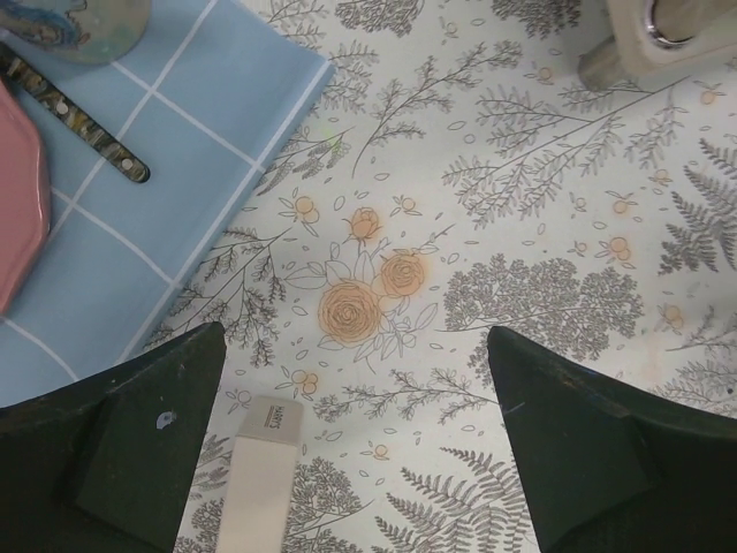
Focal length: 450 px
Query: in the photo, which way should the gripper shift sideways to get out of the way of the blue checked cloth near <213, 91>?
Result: right
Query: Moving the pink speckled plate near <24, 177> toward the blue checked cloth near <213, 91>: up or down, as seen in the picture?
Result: up
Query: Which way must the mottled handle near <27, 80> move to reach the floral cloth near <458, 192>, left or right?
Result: right
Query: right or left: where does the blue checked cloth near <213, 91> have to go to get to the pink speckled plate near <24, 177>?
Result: left
